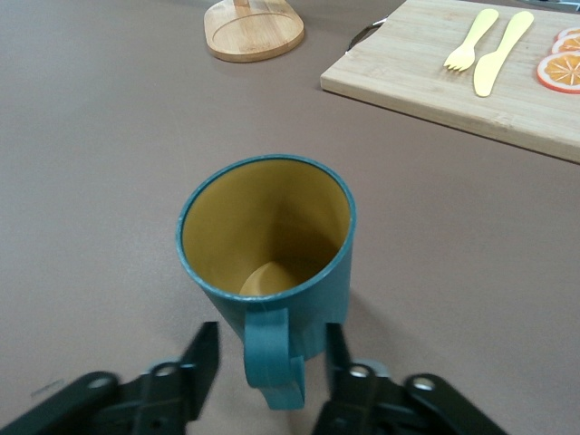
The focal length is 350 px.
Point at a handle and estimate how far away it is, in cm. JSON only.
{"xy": [275, 368], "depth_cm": 13.4}
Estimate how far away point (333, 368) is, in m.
0.12
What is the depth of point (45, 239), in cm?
30.0
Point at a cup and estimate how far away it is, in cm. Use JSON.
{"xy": [266, 246], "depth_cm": 24.1}
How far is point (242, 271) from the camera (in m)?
0.24
